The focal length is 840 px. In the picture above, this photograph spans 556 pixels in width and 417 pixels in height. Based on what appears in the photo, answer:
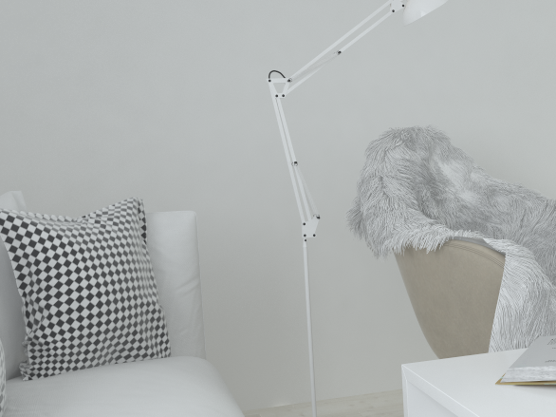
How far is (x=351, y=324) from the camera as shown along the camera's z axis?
3088mm

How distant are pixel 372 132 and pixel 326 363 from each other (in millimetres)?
857

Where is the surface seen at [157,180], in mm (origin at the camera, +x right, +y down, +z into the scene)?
(-412, -98, 2910)

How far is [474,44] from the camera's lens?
3.13 m

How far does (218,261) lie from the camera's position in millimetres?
2973

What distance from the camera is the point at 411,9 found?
7.12 ft

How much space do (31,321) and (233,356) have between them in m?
1.21

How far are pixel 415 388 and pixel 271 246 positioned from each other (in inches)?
59.6

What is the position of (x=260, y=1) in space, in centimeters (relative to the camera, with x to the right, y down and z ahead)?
(-6, -73, 295)

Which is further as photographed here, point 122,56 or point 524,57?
point 524,57

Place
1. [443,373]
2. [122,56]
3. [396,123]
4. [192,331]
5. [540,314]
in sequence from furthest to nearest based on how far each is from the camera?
[396,123] → [122,56] → [192,331] → [540,314] → [443,373]

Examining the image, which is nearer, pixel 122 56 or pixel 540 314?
pixel 540 314

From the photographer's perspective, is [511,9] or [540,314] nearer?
[540,314]

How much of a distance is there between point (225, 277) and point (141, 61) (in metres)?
0.80

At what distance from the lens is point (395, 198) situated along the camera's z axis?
229 cm

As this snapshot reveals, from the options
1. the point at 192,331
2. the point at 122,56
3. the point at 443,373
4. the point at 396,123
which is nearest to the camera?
the point at 443,373

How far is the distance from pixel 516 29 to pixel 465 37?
217mm

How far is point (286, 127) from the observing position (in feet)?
7.04

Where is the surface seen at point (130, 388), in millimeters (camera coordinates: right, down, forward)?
(-290, 354, 1703)

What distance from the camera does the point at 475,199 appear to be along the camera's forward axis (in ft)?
8.35

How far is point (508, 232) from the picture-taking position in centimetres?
250

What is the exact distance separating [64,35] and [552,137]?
6.05ft

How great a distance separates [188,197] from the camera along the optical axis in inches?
116
